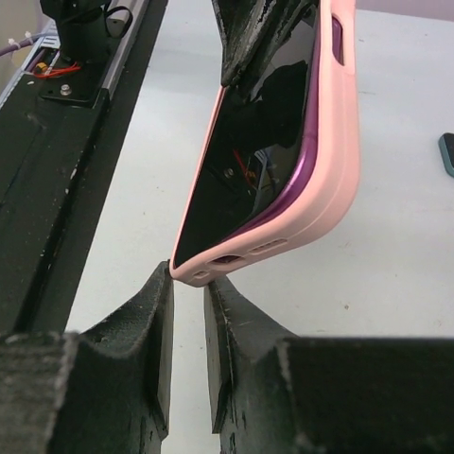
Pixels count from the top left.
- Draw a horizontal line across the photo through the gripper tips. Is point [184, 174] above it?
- Yes.
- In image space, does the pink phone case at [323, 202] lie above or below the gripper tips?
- Above.
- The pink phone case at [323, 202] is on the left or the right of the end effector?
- Right.
